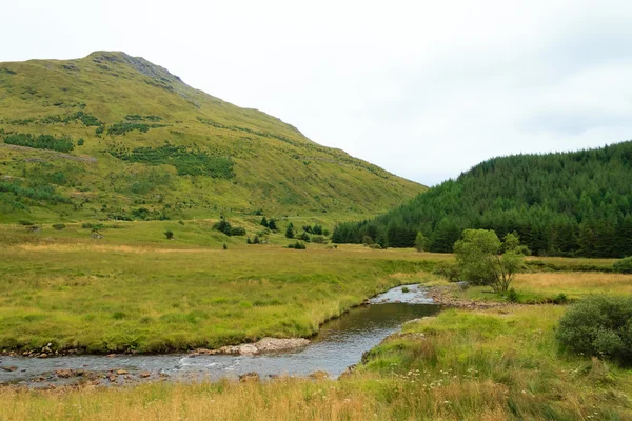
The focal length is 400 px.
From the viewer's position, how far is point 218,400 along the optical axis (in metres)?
11.3

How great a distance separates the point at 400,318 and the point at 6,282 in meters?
38.3

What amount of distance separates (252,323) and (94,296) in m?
15.2

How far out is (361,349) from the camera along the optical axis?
28.6 meters

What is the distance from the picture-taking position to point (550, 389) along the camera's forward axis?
11547 mm

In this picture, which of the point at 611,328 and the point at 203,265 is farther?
the point at 203,265

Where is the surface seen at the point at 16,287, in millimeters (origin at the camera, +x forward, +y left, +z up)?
(36594, 27503, -7105)

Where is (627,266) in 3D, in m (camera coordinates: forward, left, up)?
(65.00, -50.74, -9.19)

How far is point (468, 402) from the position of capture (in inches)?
406

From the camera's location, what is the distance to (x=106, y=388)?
54.5 feet

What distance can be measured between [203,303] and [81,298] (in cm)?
1047

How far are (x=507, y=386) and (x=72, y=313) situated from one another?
104 ft

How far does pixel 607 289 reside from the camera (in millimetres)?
45375

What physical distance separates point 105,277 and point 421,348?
37.5 m

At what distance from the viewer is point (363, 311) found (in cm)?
4434

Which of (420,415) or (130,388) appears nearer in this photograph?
(420,415)

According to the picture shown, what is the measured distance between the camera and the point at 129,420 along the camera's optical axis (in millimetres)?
8961

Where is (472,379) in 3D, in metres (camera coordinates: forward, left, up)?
(12.61, -4.95, -5.35)

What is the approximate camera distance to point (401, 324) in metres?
36.7

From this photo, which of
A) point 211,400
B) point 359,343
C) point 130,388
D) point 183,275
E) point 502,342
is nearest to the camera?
point 211,400

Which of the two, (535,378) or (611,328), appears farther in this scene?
(611,328)

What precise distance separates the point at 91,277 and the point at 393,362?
120 feet

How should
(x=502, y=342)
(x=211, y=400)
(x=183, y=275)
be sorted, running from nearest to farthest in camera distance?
(x=211, y=400), (x=502, y=342), (x=183, y=275)
